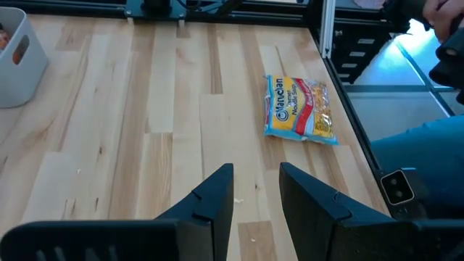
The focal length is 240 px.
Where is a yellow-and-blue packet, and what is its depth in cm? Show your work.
Pixel: (301, 109)
Opposite edges: (264, 105), (329, 112)
Size in pixels = √((329 - 264)² + (112 - 105)²) = 65 px
Actual size ≈ 10.8 cm
Depth = focal length · actual size / size in pixels = 240 · 10.8 / 65 = 39.9 cm
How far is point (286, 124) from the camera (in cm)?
37.2
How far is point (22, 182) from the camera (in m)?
0.306
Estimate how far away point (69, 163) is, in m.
0.328
